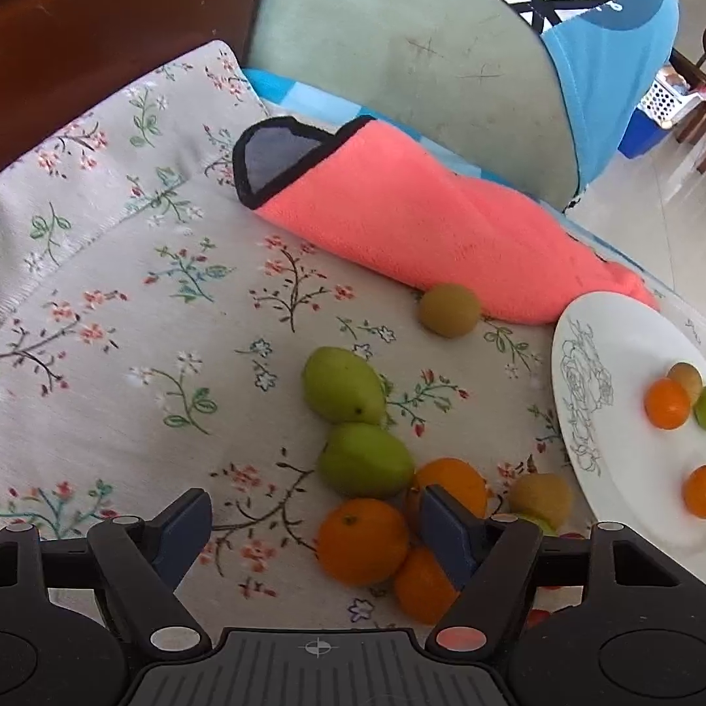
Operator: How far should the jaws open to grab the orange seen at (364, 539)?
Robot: Side to side, the width of the orange seen at (364, 539) is about 1.3 in.
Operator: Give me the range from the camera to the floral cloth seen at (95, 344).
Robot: The z-distance from the camera to the floral cloth seen at (95, 344) is 7.6 in.
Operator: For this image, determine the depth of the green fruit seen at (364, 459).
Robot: From the look of it, the green fruit seen at (364, 459) is 6.8 in from the camera.
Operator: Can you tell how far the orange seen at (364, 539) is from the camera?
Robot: The orange seen at (364, 539) lies at roughly 6.2 in from the camera.
